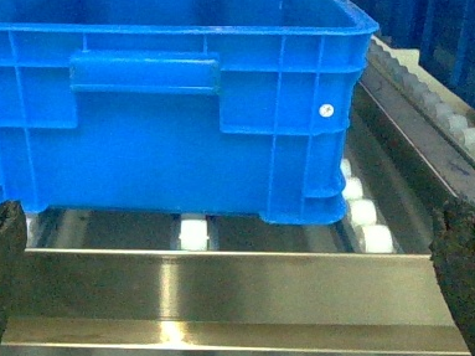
Give me the side offset to the crate at column 156, row 84, measured from the fingertips.
A) left by 26 mm
B) right by 26 mm
A
Tell me how much farther the gripper must advance to line up with the crate at column 156, row 84.
A) 225 mm
B) 123 mm
A
